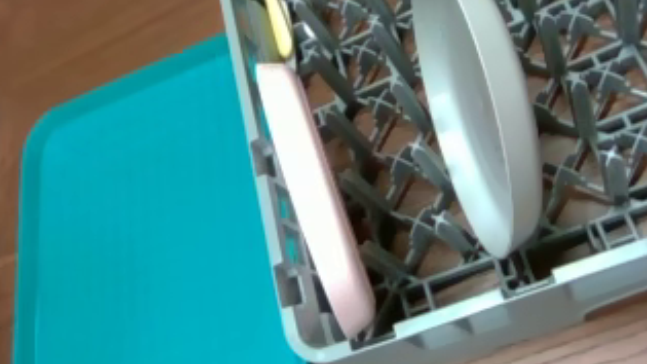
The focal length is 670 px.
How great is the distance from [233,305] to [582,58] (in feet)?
1.10

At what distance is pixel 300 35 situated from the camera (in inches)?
23.16

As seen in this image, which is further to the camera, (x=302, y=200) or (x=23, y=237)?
(x=23, y=237)

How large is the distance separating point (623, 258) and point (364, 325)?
14.3cm

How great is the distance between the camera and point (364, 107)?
56.7 cm

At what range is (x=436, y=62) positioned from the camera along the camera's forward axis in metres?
0.46

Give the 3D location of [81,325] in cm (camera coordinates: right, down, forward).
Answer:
(-22.6, 13.4, 62.0)

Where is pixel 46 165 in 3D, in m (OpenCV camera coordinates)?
(-0.299, -0.018, 0.709)

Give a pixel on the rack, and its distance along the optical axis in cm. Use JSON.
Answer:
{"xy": [643, 266], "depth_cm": 36.2}

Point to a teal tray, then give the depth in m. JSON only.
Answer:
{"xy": [150, 284], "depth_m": 0.601}

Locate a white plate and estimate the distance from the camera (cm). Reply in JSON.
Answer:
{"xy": [319, 212], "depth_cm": 34.3}

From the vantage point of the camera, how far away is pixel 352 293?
1.169 feet

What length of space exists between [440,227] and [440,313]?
0.08 metres

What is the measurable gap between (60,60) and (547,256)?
1.914 feet

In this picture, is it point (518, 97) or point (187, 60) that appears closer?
point (518, 97)

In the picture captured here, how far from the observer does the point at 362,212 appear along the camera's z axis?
1.694ft

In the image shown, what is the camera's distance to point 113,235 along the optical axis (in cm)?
63.8

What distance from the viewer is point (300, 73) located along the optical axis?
1.951 feet

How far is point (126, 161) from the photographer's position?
2.172ft

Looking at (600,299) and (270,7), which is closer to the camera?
(600,299)
